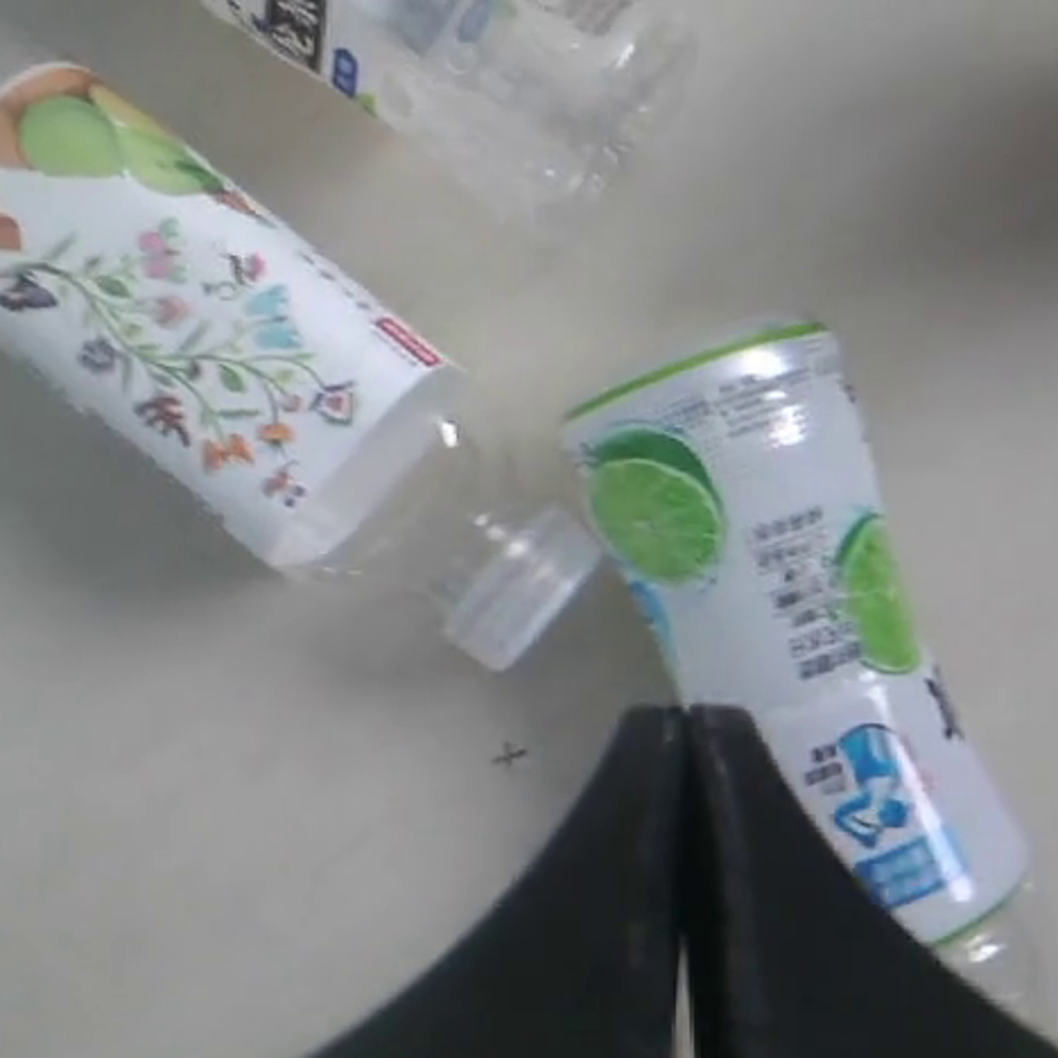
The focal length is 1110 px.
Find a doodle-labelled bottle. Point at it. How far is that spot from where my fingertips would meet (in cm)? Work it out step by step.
Where the fingertips would meet: at (700, 788), depth ≈ 12.0 cm
Doodle-labelled bottle: at (179, 315), depth ≈ 24.1 cm
Forward = object depth - fingertip depth = 24.1 - 12.0 = 12.1 cm
Right of the fingertips ≈ -11.0 cm
Down from the fingertips ≈ -7.0 cm
Total distance = √(forward² + right² + down²) = √(12.1² + (-11.0)² + (-7.0)²) = 17.8 cm
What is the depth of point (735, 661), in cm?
24.4
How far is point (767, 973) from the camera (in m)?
0.070
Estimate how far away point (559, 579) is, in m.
0.259
